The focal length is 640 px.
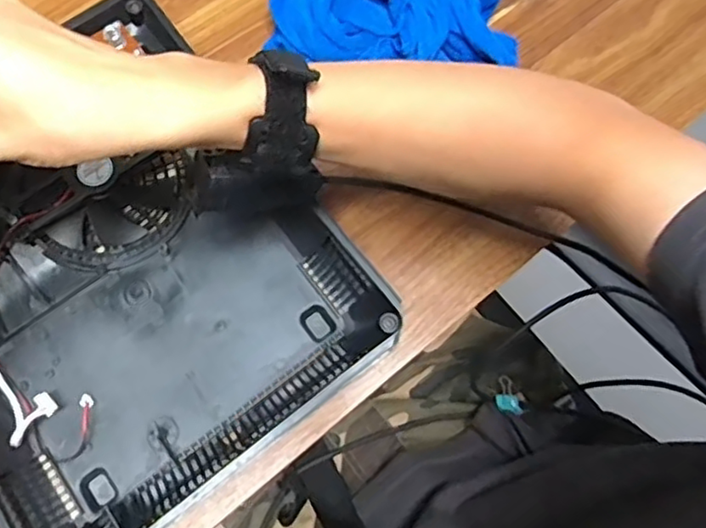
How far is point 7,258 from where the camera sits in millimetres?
436

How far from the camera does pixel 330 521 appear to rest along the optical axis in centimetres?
53.6

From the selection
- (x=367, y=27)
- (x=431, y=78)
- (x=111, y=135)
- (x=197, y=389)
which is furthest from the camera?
(x=367, y=27)

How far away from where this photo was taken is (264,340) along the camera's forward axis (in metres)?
0.451

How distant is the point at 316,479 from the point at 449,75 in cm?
37.0

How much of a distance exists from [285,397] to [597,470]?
19.8 centimetres

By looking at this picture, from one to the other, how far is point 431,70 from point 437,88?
0.013 metres

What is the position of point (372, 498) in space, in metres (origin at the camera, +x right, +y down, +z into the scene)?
(0.014, 0.189, 0.541)

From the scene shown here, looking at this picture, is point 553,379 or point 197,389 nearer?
point 197,389

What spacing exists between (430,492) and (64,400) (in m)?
0.286

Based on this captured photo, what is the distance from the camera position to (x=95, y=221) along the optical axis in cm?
45.0

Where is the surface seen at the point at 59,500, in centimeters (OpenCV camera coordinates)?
(-19.4, 15.5, 42.4)

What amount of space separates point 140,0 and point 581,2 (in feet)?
1.270

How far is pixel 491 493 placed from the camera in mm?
471

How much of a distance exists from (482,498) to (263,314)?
200 mm

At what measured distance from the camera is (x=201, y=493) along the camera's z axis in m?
0.388

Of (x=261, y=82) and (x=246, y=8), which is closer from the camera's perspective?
(x=261, y=82)

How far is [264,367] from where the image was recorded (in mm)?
447

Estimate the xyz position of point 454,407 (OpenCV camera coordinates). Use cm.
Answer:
(8.9, 12.8, 59.9)

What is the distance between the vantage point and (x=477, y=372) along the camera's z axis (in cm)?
62.9

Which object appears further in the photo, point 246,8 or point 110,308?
point 246,8

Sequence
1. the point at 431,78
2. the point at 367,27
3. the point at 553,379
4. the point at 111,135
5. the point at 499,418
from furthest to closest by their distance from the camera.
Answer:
the point at 553,379
the point at 499,418
the point at 367,27
the point at 431,78
the point at 111,135

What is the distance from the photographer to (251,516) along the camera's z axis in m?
0.554
